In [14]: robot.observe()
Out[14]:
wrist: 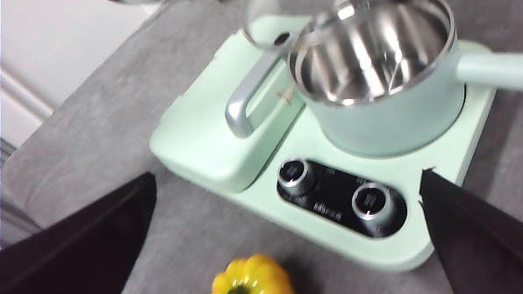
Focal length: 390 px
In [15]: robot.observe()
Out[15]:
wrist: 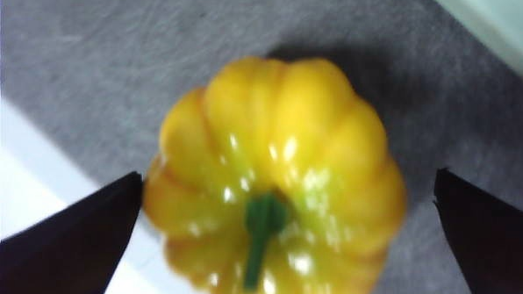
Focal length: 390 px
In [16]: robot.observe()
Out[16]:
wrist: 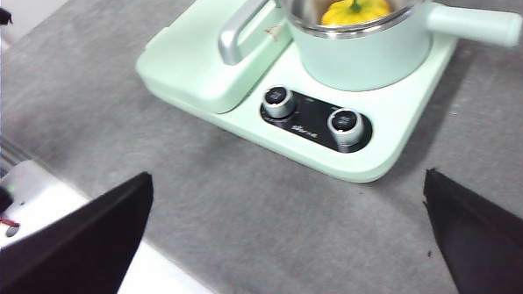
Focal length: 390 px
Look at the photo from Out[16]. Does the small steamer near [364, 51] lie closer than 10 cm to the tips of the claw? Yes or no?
No
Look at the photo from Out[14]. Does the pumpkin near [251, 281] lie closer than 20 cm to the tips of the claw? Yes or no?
No
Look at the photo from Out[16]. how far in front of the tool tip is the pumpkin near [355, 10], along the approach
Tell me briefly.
34.3 cm along the approach axis.
